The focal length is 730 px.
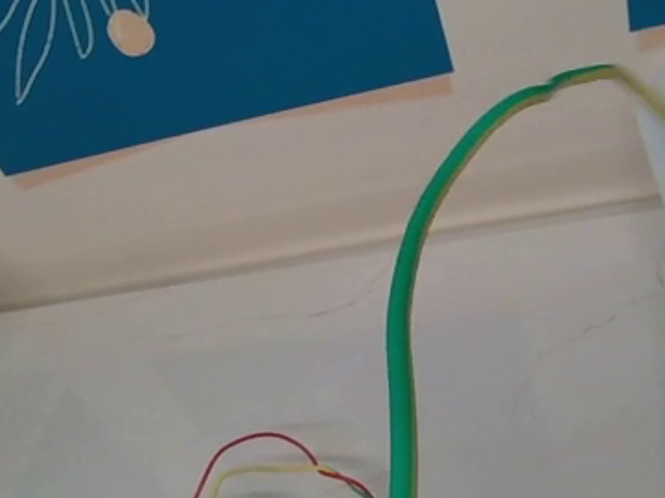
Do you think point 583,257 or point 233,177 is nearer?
point 583,257

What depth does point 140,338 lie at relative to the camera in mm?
639

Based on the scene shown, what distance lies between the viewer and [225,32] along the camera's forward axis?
55.3 cm

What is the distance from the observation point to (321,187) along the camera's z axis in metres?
0.626

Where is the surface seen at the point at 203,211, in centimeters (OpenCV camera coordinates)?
(-11.4, -3.2, 66.6)

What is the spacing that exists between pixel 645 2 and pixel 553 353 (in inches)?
9.48

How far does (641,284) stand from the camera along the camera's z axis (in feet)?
1.581

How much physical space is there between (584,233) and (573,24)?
15.0cm

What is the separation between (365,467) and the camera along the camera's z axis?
446 mm

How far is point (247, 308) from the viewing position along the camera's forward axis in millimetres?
618

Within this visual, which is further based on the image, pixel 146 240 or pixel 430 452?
pixel 146 240

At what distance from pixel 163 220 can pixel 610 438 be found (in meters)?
0.442

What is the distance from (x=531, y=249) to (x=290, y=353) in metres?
0.202

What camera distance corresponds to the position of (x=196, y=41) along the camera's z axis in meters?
0.562

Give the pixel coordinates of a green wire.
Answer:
(404, 342)

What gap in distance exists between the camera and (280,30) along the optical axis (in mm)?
544

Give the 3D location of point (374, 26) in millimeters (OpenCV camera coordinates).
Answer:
(31, -156, 529)

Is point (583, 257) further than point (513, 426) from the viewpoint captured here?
Yes
